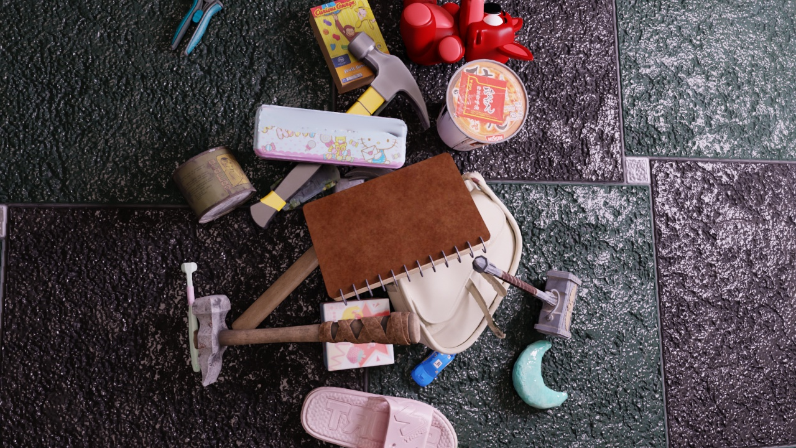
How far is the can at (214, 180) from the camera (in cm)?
80.0
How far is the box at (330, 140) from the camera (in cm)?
80.3
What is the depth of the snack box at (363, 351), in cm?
82.0
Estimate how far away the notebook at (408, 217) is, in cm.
78.2
